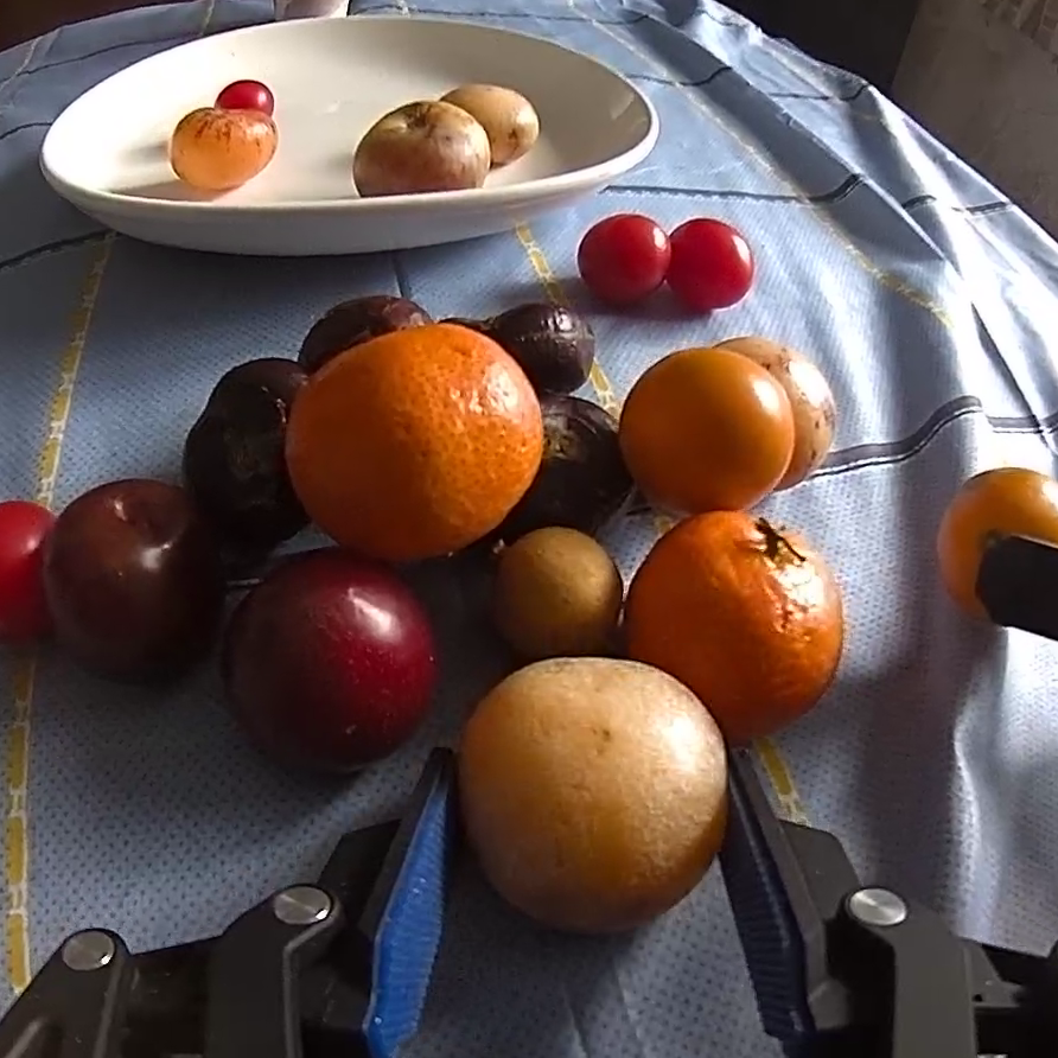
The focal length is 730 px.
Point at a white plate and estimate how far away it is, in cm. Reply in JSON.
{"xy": [337, 72], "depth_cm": 29.4}
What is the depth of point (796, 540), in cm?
13.8
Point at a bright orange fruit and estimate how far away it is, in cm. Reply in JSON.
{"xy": [416, 437], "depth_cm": 10.9}
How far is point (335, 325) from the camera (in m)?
0.152
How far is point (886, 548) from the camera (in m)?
0.194
